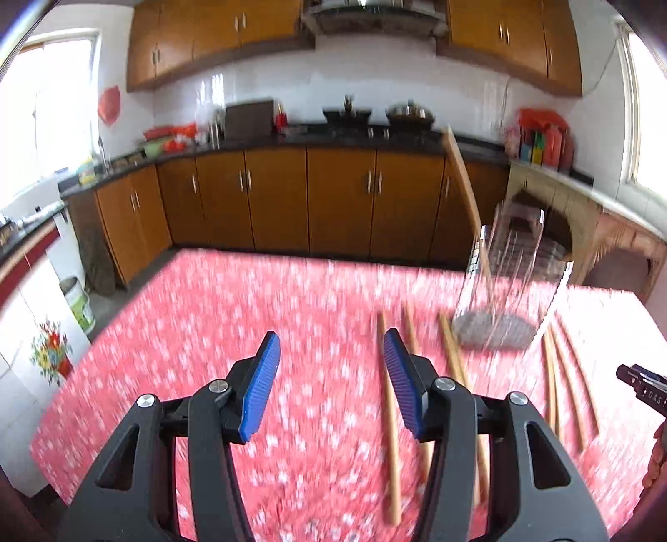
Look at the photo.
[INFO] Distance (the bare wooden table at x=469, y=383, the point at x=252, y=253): not visible
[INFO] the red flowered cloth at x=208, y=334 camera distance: 0.293 m
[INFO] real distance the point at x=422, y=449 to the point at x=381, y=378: 0.089 m
